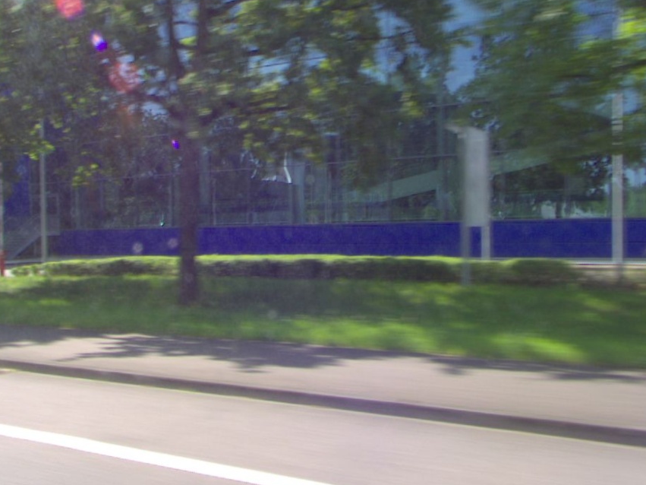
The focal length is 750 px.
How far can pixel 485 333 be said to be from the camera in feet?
36.3

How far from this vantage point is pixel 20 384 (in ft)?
26.6

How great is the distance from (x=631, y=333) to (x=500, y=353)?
11.4 ft

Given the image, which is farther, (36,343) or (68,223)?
(68,223)

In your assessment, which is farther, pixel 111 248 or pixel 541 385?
pixel 111 248

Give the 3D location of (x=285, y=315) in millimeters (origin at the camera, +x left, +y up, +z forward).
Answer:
(706, -1293, 13789)

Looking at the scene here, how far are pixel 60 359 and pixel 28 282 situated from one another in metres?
16.1

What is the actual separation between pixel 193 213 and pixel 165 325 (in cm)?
475

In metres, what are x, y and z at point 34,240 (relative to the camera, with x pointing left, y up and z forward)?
(17.90, 0.10, 44.65)

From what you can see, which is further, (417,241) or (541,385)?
(417,241)

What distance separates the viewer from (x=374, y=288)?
19.3 metres

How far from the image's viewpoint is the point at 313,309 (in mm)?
15890

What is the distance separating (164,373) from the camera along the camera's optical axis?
8345 millimetres

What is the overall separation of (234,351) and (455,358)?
281 cm

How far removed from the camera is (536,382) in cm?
773

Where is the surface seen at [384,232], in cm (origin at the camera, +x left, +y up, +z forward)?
(-289, 47, 3643)

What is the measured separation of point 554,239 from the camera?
33.0 metres

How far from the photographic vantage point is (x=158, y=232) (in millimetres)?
42799

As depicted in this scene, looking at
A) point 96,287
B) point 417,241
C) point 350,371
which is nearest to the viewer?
point 350,371

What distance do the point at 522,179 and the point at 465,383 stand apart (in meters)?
41.7

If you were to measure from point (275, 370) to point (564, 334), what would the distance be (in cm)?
485

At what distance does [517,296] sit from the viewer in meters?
17.2

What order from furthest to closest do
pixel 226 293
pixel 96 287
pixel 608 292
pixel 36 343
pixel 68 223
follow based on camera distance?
pixel 68 223, pixel 96 287, pixel 226 293, pixel 608 292, pixel 36 343
